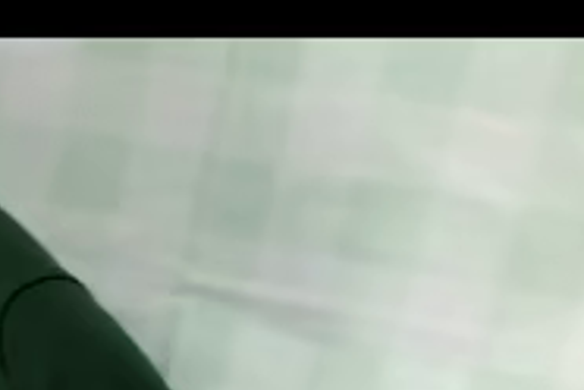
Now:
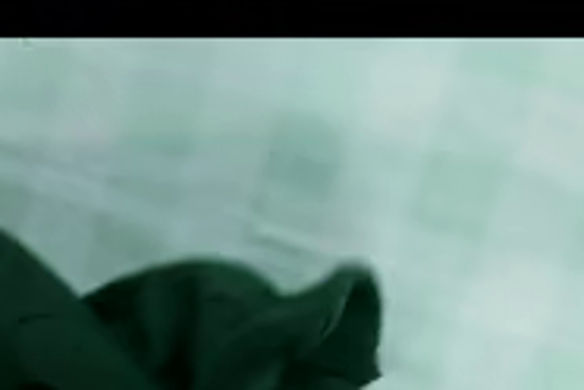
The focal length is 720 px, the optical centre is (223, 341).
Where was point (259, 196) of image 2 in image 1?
[176, 247]
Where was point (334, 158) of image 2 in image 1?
[244, 202]
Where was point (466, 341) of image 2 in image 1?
[393, 368]
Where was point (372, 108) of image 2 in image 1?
[274, 150]
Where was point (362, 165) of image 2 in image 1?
[272, 206]
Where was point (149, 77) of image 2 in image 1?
[59, 143]
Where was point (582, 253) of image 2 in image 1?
[495, 269]
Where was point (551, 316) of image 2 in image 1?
[472, 335]
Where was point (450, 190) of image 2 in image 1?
[359, 221]
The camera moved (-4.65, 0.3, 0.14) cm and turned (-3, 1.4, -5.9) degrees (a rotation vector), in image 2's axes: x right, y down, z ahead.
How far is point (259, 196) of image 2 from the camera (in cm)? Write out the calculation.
In image 1: (176, 247)
Lens distortion: small
Without the rotation = (176, 247) rotated by (3, -1.4, 5.9) degrees = (170, 203)
Shift in x = 170 - 259 = -89 px
Pixels from centre = 170 - 223 = -53 px
Depth = (focal length * move right - pixels from centre * move ahead) / shift = (720 * (-4.65) - (-53) * 0.14) / (-89) = (-3348 - (-7.42)) / (-89) = -3340.58 / (-89) = 37.5 cm
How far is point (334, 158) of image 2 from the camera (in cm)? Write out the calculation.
In image 1: (244, 202)
Lens distortion: small
Without the rotation = (244, 202) rotated by (3, -1.4, 5.9) degrees = (243, 165)
Shift in x = 243 - 334 = -91 px
Pixels from centre = 243 - 223 = 20 px
Depth = (focal length * move right - pixels from centre * move ahead) / shift = (720 * (-4.65) - 20 * 0.14) / (-91) = (-3348 - 2.8) / (-91) = -3350.8 / (-91) = 36.8 cm
